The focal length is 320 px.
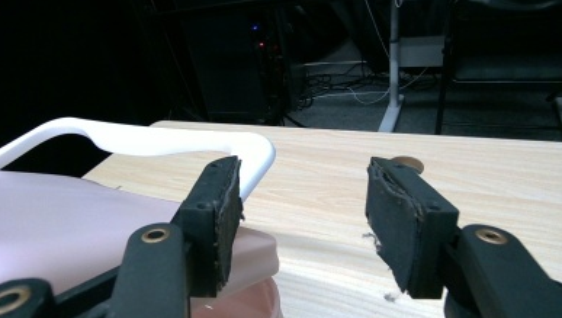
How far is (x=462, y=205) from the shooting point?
36.1 cm

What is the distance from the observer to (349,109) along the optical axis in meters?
1.830

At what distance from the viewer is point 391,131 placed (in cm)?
153.9

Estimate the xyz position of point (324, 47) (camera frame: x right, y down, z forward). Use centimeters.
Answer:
(29.5, -75.9, 215.0)

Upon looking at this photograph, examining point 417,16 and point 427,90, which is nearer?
point 417,16

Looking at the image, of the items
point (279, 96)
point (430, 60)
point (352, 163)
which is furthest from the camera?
point (279, 96)

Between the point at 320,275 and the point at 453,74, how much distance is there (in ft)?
3.387

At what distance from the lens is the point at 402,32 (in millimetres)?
1500

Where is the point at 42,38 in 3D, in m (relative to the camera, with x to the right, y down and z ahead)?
(-0.717, -0.363, 0.935)

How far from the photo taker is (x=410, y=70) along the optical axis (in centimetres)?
177.9

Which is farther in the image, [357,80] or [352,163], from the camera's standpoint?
[357,80]

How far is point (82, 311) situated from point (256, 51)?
60.96 inches

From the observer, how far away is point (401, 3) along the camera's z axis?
1417 millimetres

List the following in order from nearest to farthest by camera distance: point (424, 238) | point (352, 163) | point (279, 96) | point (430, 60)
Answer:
1. point (424, 238)
2. point (352, 163)
3. point (430, 60)
4. point (279, 96)

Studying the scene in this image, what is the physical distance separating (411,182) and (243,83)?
1.600m

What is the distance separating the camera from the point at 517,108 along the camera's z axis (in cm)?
153.5

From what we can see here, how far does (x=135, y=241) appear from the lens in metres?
0.065

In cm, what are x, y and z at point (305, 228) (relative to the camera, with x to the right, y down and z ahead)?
(2.9, 8.3, 37.7)

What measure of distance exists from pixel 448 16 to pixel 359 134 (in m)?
0.710

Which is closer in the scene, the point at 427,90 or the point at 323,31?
the point at 427,90

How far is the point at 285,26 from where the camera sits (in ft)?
4.890

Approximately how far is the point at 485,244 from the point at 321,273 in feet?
0.922

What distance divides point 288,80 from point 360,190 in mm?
1376
